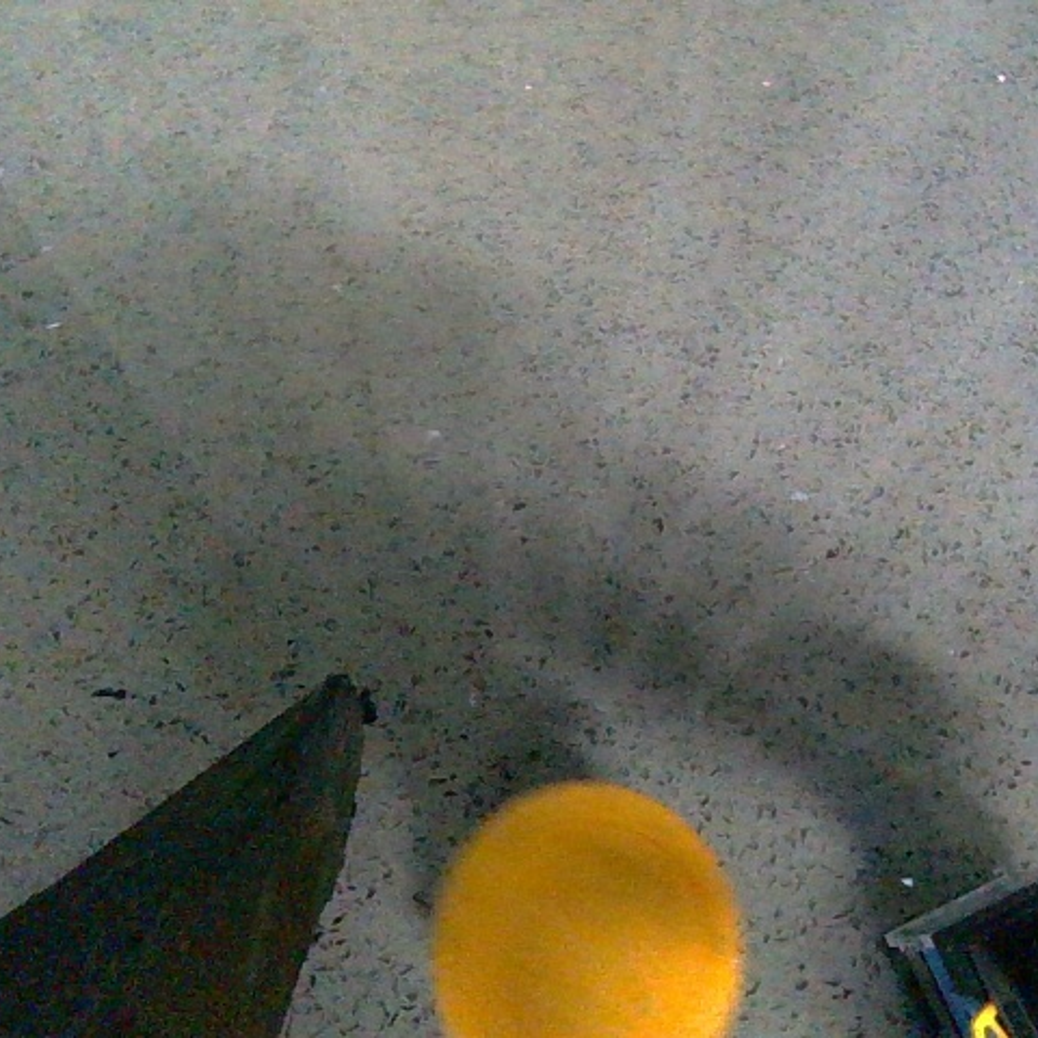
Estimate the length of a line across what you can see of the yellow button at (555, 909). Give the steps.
Physical size ≈ 3.8 cm
Opposite edges: (435, 909), (736, 909)
Size in pixels = 736 − 435 = 301 px
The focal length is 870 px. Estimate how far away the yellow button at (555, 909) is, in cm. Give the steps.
Depth = focal length × physical size ÷ size in pixels = 870 × 3.8 ÷ 301 = 11.0 cm
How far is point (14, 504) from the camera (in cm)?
19.7
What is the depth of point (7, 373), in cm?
21.4
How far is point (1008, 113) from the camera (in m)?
0.309
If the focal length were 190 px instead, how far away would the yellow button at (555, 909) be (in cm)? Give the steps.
Depth = focal length × physical size ÷ size in pixels = 190 × 3.8 ÷ 301 = 2.4 cm
